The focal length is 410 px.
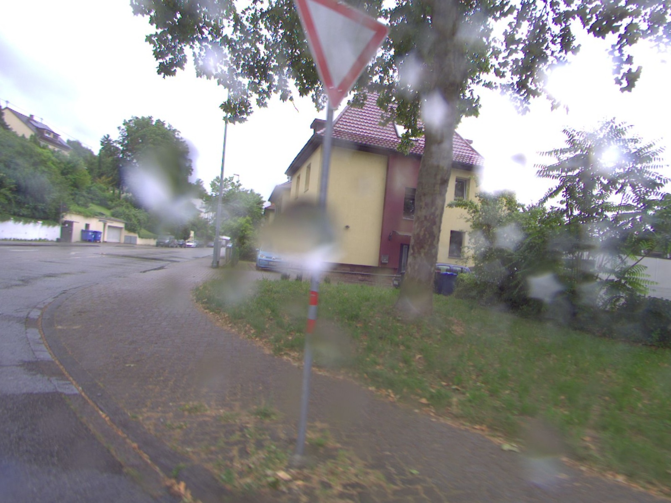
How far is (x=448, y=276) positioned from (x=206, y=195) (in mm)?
28976

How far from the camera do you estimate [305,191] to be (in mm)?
25010

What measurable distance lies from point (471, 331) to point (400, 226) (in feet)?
49.4

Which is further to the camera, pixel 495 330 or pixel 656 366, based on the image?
pixel 495 330

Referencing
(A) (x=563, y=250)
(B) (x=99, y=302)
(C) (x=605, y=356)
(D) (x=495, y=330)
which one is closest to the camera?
(C) (x=605, y=356)

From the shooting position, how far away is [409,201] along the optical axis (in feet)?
83.1

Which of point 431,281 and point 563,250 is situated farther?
point 563,250

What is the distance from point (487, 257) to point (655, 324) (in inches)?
182

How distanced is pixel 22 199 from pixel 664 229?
130 feet

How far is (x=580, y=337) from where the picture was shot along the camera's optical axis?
8420 millimetres

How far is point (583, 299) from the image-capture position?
31.7ft

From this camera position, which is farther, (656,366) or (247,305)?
(247,305)

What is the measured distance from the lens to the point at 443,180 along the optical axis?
23.4 ft

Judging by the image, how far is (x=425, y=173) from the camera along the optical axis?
7.19m

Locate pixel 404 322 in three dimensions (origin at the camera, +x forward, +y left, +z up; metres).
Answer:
(7.05, -1.20, -1.18)

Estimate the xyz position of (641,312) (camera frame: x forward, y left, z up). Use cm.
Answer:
(867, -678, -130)

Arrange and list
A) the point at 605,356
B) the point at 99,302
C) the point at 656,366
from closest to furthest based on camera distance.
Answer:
the point at 656,366
the point at 605,356
the point at 99,302

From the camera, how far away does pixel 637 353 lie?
6.93 meters

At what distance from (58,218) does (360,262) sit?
1262 inches

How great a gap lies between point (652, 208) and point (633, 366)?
5957mm

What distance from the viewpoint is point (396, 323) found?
695cm

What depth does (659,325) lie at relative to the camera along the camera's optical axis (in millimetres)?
8379

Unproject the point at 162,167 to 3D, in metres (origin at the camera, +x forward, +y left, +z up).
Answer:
(78.98, 31.68, 14.89)
